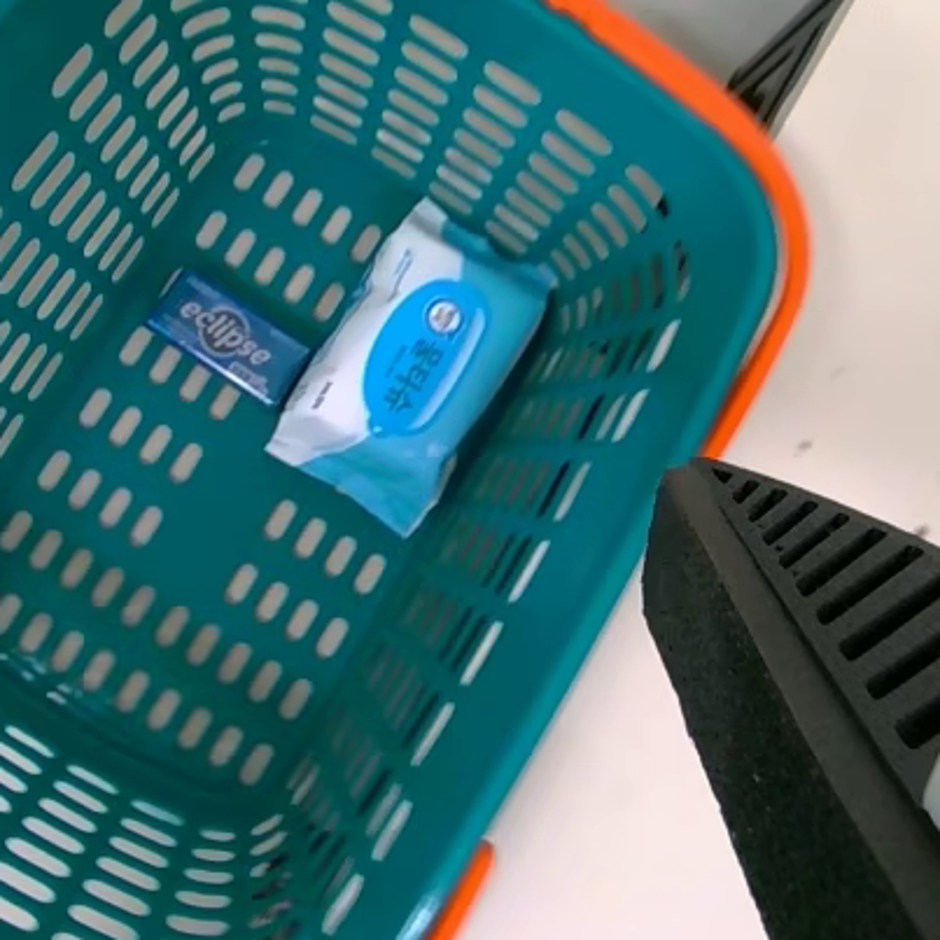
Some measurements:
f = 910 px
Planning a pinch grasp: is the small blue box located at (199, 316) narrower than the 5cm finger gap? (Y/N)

Y

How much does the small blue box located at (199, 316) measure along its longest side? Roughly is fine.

Around 8cm long.

